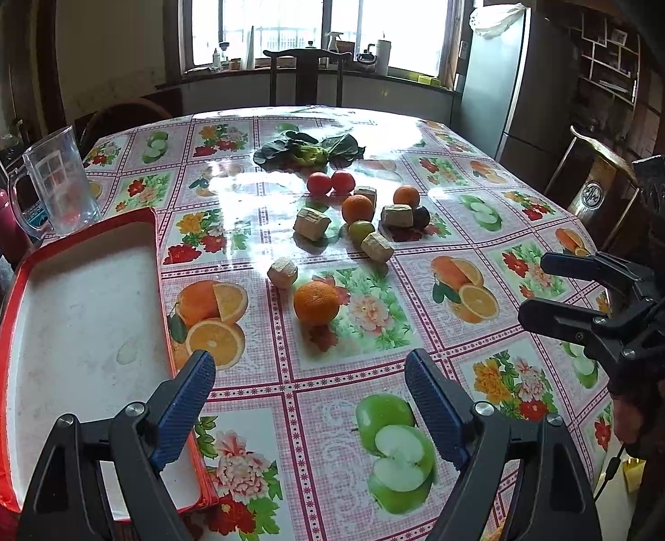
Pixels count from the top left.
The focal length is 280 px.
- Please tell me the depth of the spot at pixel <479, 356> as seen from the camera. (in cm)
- roughly 20.5 cm
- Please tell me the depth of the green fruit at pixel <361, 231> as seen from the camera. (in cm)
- roughly 27.8 cm
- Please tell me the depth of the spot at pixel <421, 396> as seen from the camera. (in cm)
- roughly 9.4 cm
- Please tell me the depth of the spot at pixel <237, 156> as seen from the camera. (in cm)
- roughly 40.3 cm
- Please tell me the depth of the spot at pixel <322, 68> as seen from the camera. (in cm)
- roughly 123.5 cm
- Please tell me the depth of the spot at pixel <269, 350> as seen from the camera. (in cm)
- roughly 19.3 cm
